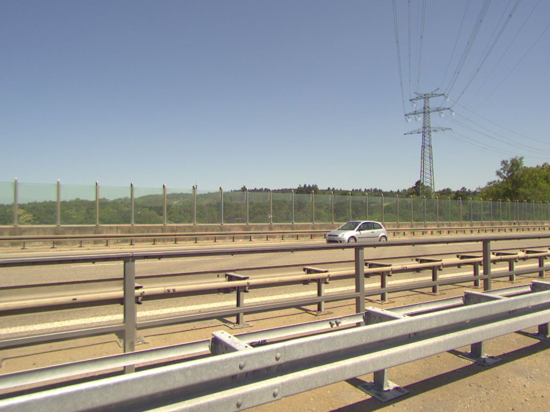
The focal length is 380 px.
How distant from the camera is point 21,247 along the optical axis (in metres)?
18.0

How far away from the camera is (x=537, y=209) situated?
51.4m

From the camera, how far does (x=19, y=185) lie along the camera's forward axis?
1927cm

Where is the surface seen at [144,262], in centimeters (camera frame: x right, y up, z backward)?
(-439, -182, -1240)

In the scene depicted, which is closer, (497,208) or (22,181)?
(22,181)

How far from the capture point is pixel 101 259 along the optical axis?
41.9ft

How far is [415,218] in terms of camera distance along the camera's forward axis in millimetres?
37206

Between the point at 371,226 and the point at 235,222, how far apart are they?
927cm

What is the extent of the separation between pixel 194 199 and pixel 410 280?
1838 cm

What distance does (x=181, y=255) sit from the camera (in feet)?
48.0

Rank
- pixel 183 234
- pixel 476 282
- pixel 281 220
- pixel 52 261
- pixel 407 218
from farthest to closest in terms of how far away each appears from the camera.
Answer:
pixel 407 218 → pixel 281 220 → pixel 183 234 → pixel 52 261 → pixel 476 282

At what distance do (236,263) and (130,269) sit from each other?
3.26m

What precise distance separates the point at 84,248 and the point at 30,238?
2.75 metres

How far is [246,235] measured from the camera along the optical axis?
87.7 ft

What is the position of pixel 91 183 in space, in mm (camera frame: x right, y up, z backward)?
(-10644, 1261, -21261)

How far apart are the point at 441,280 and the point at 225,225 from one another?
19226 mm

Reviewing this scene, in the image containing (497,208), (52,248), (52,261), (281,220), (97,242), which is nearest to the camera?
(52,261)

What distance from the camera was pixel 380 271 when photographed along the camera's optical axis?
661 cm

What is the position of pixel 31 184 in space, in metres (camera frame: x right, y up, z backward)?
(-13.03, 1.13, -19.54)

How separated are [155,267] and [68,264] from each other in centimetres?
337

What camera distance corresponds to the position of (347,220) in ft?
105

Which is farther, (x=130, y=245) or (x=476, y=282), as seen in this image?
(x=130, y=245)

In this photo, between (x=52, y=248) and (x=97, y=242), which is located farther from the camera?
(x=97, y=242)
